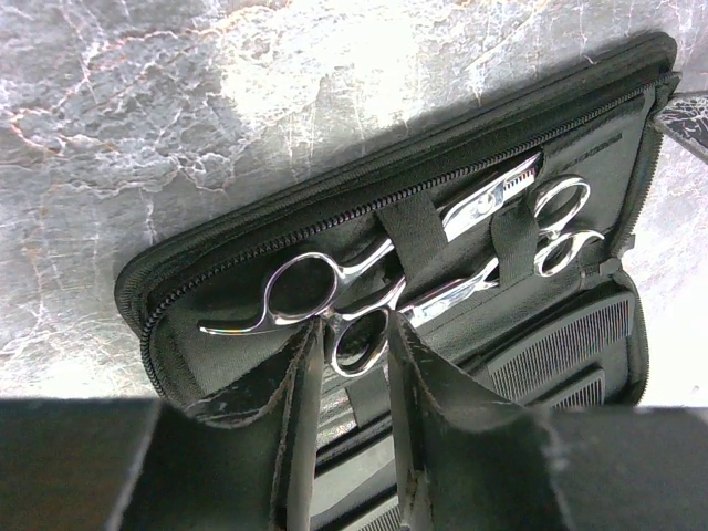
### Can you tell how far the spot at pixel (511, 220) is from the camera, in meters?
Looks like 0.166m.

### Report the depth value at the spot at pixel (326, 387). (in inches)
The camera is 6.8in from the spot at pixel (326, 387).

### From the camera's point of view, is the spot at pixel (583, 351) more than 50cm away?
no

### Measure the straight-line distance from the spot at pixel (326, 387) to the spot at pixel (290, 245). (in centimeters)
Somewhere around 7.5cm.

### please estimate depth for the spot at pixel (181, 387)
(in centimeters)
13.1cm, roughly.

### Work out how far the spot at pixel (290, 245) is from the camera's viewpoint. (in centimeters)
Depth: 12.1cm.

